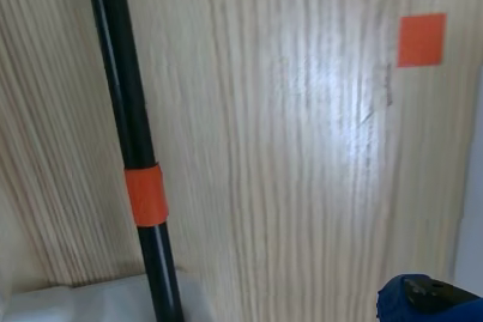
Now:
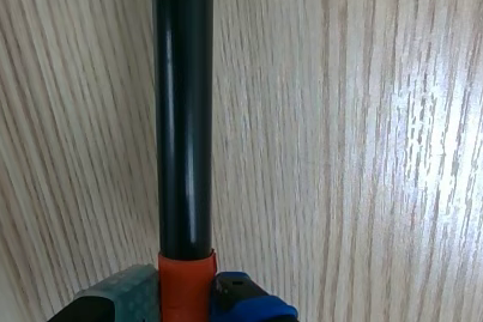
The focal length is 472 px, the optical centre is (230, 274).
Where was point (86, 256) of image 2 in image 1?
[67, 180]
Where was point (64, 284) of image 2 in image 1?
[52, 201]
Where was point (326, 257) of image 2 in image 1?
[231, 170]
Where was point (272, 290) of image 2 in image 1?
[197, 196]
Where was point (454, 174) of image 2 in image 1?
[307, 107]
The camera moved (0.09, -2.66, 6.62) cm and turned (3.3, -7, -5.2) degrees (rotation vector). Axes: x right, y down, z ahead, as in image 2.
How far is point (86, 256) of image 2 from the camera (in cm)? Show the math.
Match in image 1: (67, 180)
Lens distortion: small
Without the rotation = (67, 180) rotated by (-3.3, 7, 5.2) degrees = (138, 199)
Parallax in y = 199 - 256 = -57 px
Pixels from centre = 199 - 274 = -75 px
Depth = (focal length * move down - pixels from centre * move ahead) / parallax = (472 * (-2.66) - (-75) * 6.62) / (-57) = (-1255.52 - (-496.5)) / (-57) = -759.02 / (-57) = 13.3 cm
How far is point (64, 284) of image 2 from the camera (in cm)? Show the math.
Match in image 1: (52, 201)
Lens distortion: small
Without the rotation = (52, 201) rotated by (-3.3, 7, 5.2) degrees = (122, 218)
Parallax in y = 218 - 284 = -66 px
Pixels from centre = 218 - 274 = -56 px
Depth = (focal length * move down - pixels from centre * move ahead) / parallax = (472 * (-2.66) - (-56) * 6.62) / (-66) = (-1255.52 - (-370.72)) / (-66) = -884.8 / (-66) = 13.4 cm
